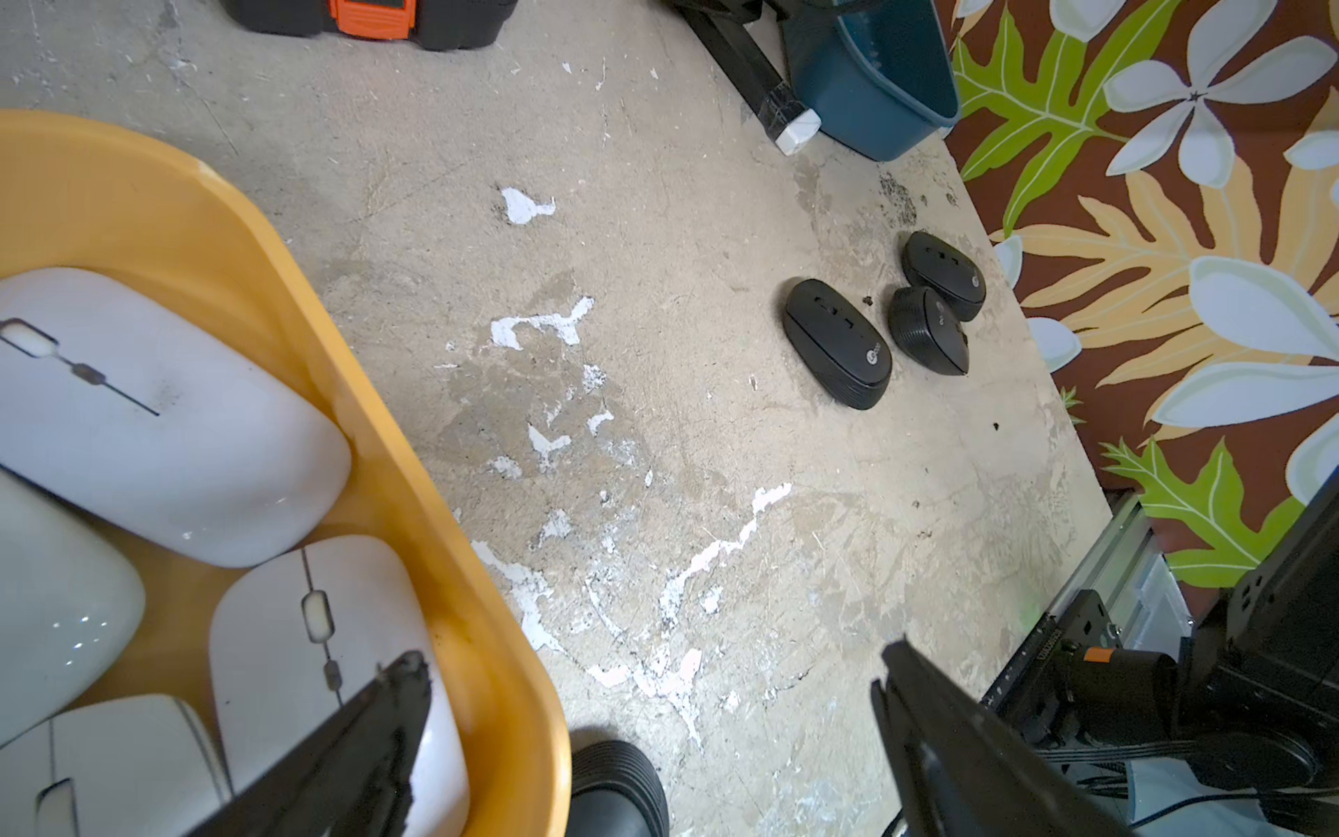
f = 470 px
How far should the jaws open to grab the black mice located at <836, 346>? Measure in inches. 2 inches
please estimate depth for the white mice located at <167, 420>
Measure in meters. 0.14 meters
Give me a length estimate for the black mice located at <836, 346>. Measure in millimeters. 92 millimeters
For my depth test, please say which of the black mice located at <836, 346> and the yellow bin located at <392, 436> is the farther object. The black mice
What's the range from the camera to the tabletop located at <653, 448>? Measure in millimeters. 258 millimeters
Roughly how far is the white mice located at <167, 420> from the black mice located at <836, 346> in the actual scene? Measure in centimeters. 32 centimeters
